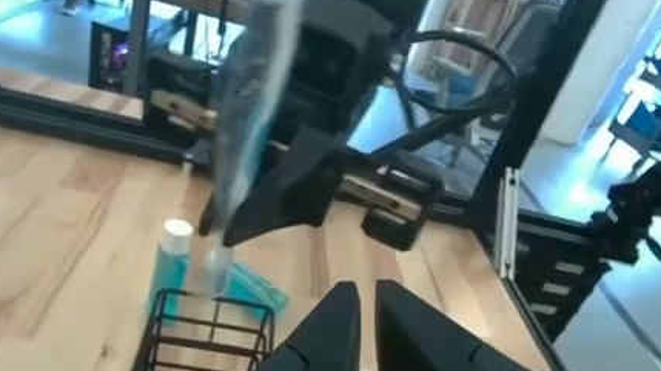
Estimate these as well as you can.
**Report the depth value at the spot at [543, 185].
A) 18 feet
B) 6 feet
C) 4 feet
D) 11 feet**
D) 11 feet

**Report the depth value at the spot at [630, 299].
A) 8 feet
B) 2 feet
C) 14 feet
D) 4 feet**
A) 8 feet

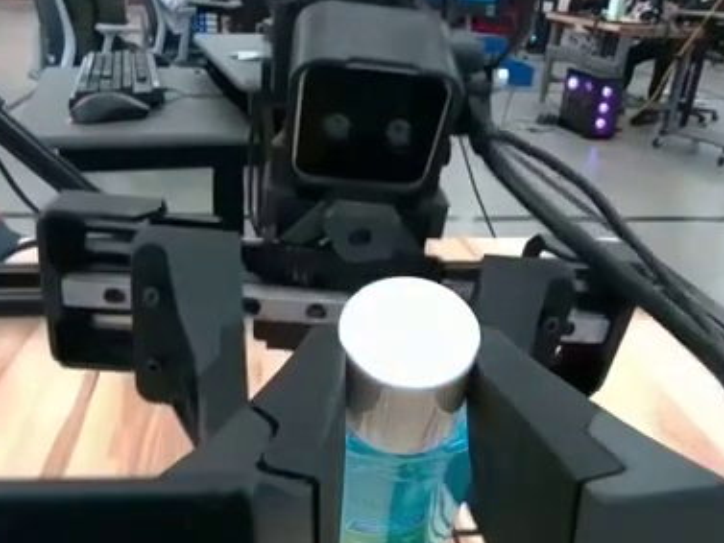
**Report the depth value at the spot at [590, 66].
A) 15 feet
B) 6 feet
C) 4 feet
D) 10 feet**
A) 15 feet

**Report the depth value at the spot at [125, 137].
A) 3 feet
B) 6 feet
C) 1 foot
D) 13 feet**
A) 3 feet

